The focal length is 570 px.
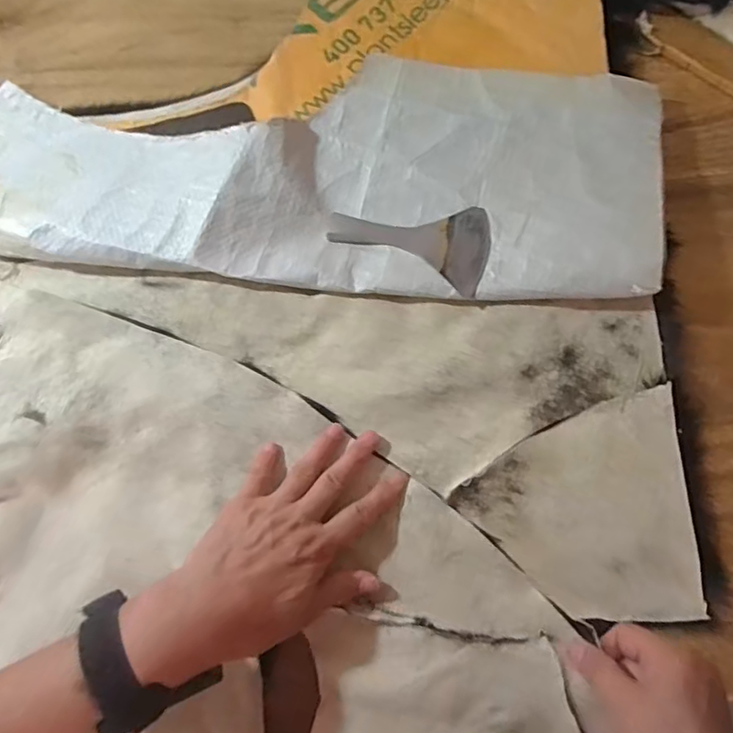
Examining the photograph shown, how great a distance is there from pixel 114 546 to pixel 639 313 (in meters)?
0.447

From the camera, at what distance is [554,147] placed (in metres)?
0.498

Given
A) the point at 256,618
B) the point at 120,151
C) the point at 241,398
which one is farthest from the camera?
the point at 120,151

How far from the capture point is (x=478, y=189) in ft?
1.637

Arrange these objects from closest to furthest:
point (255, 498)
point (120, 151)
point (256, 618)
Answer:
point (256, 618), point (255, 498), point (120, 151)

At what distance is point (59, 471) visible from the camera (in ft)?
1.492

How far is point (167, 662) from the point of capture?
33.3cm

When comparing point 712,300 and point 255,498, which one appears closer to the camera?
point 255,498

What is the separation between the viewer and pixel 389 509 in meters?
0.432

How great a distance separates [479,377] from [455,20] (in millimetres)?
361

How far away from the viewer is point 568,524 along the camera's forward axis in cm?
41.9

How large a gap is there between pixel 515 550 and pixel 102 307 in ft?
1.272

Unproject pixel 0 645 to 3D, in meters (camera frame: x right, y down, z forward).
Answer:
(-0.248, 0.192, 0.423)

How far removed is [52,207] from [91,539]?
0.274m

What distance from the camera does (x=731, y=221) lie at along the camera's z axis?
1.601 ft

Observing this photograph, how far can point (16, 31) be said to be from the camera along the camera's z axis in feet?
1.967

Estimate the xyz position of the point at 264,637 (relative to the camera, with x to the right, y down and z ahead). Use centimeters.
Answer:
(-6.0, 16.7, 36.3)

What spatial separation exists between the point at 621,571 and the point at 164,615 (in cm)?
31.0

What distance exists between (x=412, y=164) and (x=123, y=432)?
0.333 m

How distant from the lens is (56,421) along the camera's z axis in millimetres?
463

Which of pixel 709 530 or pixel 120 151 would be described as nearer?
pixel 709 530

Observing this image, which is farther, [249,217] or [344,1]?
[344,1]

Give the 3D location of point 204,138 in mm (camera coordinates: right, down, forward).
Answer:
(-138, -198, 504)
